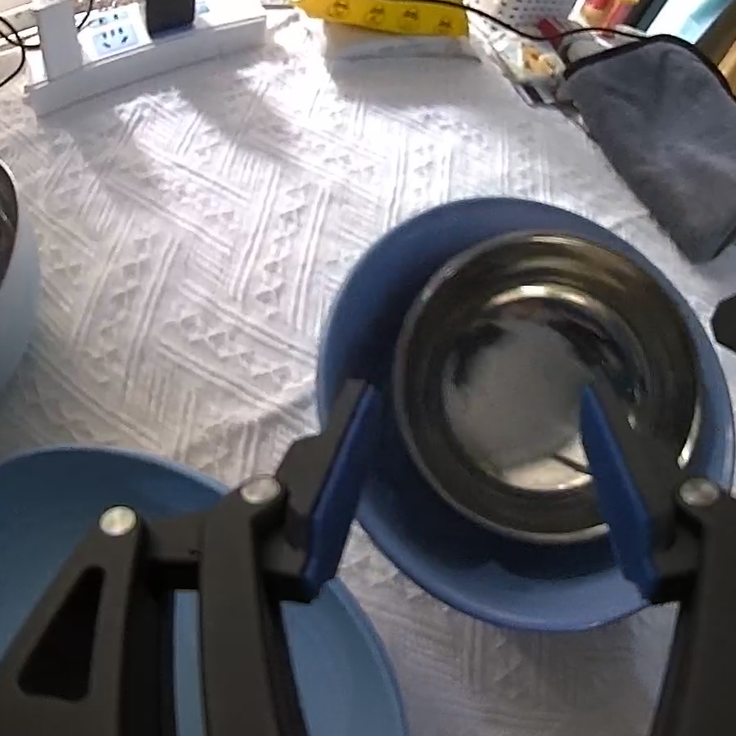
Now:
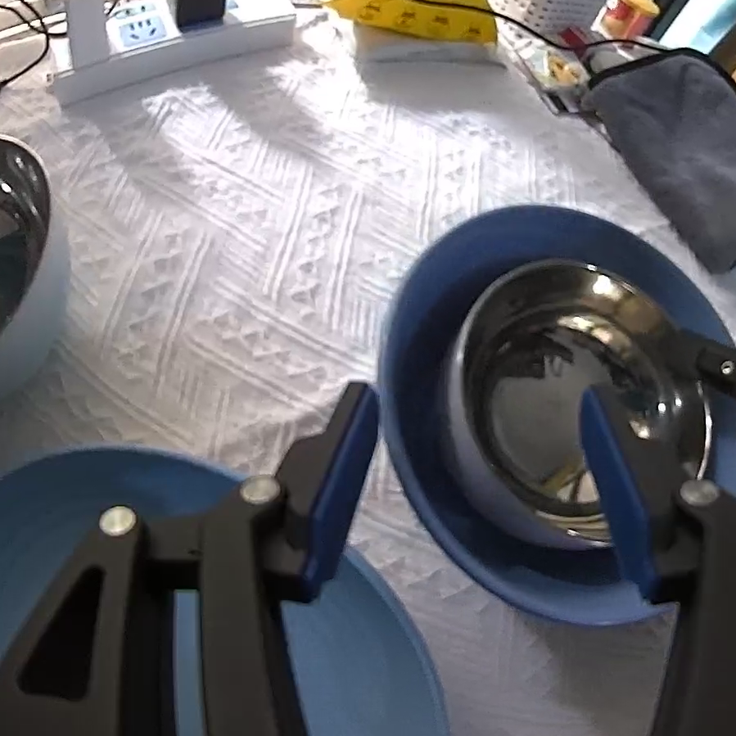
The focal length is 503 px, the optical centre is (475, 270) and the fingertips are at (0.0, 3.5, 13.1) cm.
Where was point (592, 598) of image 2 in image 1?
[569, 597]
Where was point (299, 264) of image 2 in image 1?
[264, 265]
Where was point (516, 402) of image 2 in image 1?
[482, 392]
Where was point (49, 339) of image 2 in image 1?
[23, 345]
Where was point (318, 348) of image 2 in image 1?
[283, 348]
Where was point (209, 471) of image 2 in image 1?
[175, 472]
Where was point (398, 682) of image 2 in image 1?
[360, 686]
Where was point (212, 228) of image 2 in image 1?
[180, 231]
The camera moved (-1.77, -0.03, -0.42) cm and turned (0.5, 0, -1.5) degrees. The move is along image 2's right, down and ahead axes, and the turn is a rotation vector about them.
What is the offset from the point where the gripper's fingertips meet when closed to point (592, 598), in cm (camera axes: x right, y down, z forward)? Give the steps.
Match in image 1: (569, 597)
Lens distortion: too large to triangulate
Depth ≈ 14.3 cm
Right of the camera ≈ 4.0 cm
Down from the camera ≈ 11.3 cm
Offset = (right, down, depth) − fingertips = (4.0, 11.3, 14.3) − (0.0, 3.5, 13.1) = (4.0, 7.8, 1.2) cm
Between the fingers? no
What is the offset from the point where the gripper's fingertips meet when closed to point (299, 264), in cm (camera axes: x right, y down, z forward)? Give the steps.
Match in image 1: (264, 265)
Lens distortion: too large to triangulate
Depth ≈ 24.8 cm
Right of the camera ≈ -9.1 cm
Down from the camera ≈ -0.3 cm
Offset = (right, down, depth) − fingertips = (-9.1, -0.3, 24.8) − (0.0, 3.5, 13.1) = (-9.1, -3.8, 11.7) cm
Between the fingers? no
